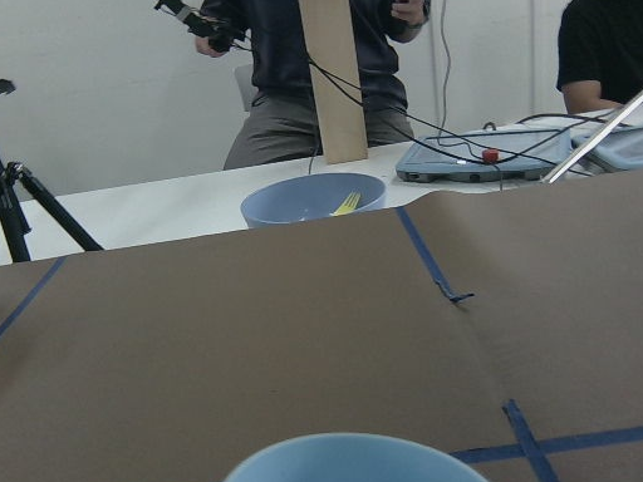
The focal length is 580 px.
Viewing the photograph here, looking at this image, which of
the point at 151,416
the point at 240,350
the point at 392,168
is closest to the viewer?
the point at 151,416

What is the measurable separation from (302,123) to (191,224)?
581 millimetres

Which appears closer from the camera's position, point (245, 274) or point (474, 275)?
point (474, 275)

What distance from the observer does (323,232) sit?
2.099 feet

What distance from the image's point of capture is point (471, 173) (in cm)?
101.8

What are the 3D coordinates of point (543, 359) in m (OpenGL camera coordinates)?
(0.145, -0.078, -0.384)

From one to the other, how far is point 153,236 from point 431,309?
661 mm

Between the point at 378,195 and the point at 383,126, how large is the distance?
815mm

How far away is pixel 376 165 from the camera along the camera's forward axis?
48.30 inches

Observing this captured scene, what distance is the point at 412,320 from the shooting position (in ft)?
1.477

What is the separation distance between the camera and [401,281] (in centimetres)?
51.1

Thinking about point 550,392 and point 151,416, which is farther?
point 151,416

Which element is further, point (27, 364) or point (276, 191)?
point (276, 191)

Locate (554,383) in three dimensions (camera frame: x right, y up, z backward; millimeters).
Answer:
(143, -88, -360)

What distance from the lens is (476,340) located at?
41.4cm

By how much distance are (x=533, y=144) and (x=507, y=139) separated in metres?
0.063

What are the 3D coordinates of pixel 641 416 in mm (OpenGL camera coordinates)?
(178, -98, -325)

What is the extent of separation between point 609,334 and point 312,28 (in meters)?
0.947

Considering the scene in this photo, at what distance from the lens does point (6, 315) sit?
0.555 m

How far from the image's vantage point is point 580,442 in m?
0.313

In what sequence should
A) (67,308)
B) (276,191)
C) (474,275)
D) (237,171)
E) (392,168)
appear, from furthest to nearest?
(237,171), (392,168), (276,191), (67,308), (474,275)

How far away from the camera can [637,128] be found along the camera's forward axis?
3.571ft

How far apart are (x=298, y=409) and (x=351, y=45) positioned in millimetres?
971
